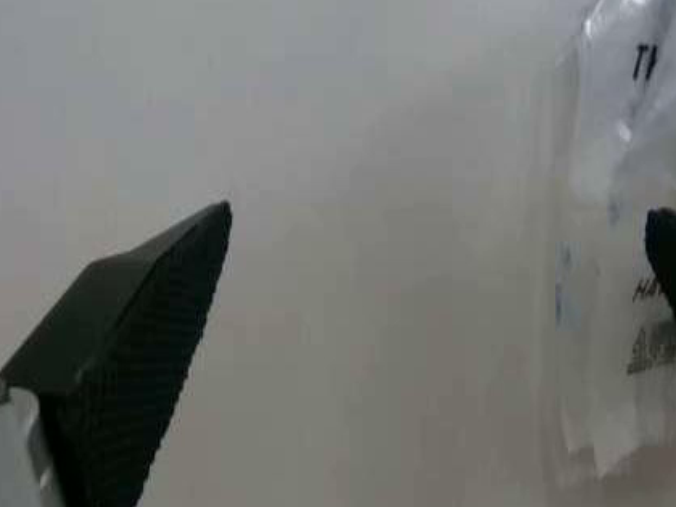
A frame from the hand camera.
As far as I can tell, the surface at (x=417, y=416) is 0.538 metres from the camera.
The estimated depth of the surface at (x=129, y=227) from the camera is 0.531 metres.
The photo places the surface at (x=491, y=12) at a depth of 0.460 metres.
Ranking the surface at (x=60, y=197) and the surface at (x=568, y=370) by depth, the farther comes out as the surface at (x=60, y=197).
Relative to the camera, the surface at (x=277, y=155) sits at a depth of 0.503 metres.
